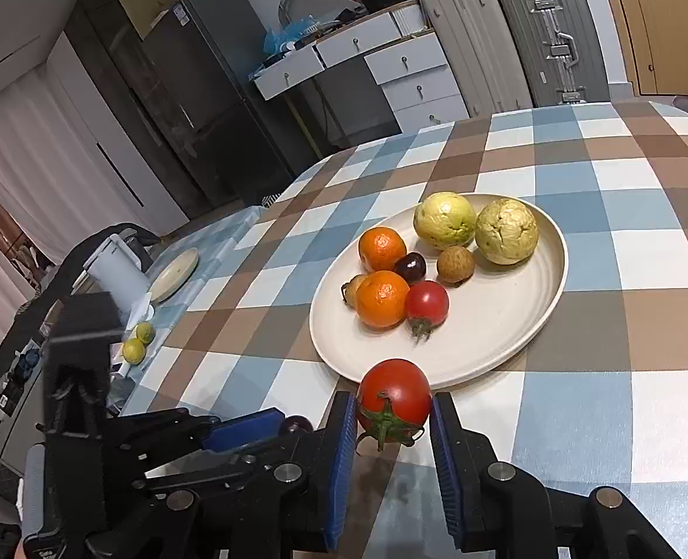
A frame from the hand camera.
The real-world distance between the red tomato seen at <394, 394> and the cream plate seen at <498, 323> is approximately 13.7 centimeters.
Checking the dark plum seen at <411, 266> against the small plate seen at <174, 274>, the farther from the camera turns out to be the small plate.
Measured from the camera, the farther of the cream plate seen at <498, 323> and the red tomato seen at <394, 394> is the cream plate.
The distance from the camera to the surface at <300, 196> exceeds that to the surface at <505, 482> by 53.8 centimeters.
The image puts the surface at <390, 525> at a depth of 15.8 centimeters.
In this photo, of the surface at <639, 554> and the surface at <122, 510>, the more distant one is the surface at <122, 510>.
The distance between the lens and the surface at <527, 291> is 22.4 centimeters.
